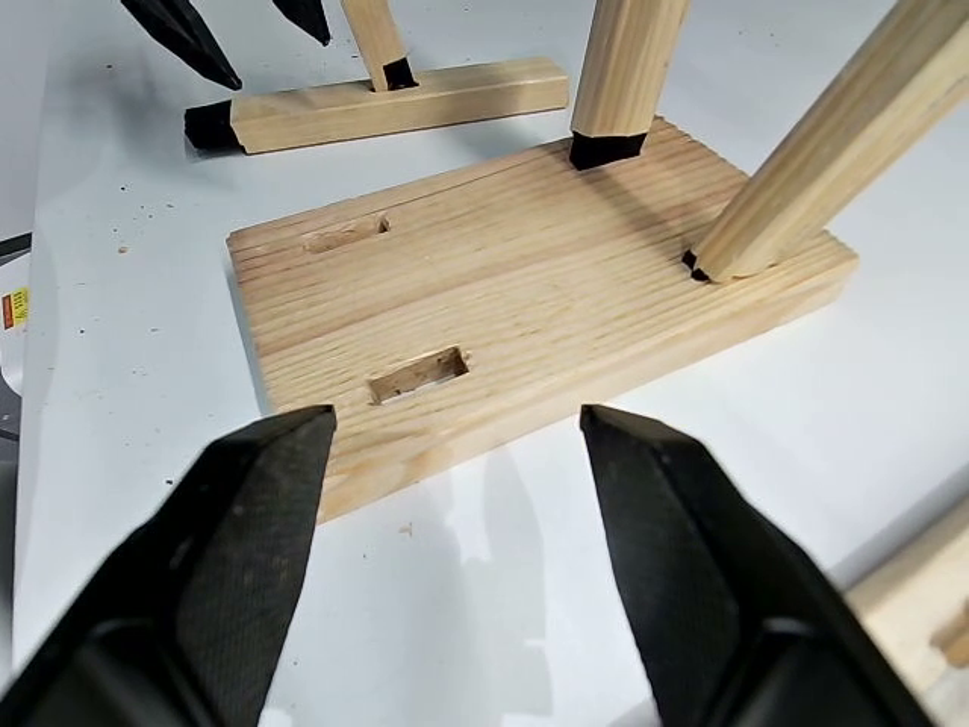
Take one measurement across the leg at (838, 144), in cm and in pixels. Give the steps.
Real size ≈ 2.9 cm
Opposite edges: (804, 116), (875, 176)
Apparent size = √((875 − 804)² + (176 − 116)²) = 93 px
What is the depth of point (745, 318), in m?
0.174
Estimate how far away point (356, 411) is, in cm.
15.1
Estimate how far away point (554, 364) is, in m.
0.158
